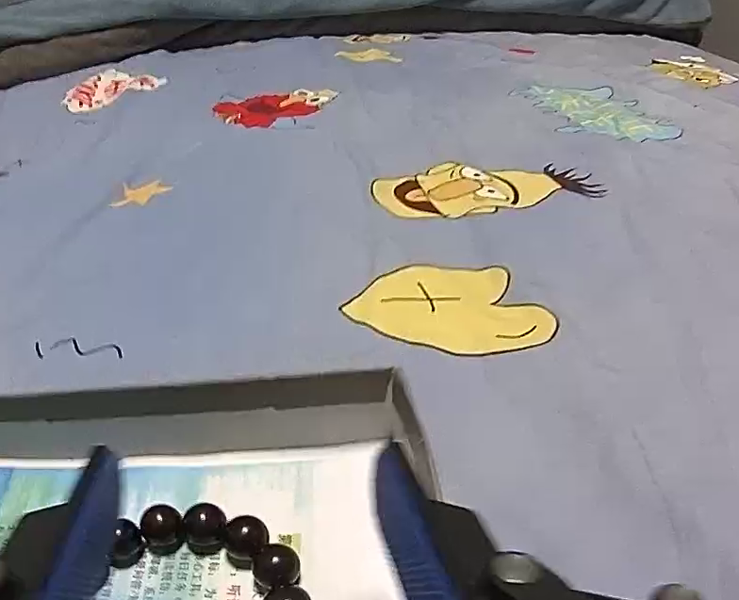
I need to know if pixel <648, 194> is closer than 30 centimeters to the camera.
nope

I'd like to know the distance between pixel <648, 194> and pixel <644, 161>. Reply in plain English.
Somewhere around 6.3 centimeters.

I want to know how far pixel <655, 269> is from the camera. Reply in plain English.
29.7 centimeters.

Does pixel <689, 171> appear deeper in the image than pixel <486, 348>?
yep

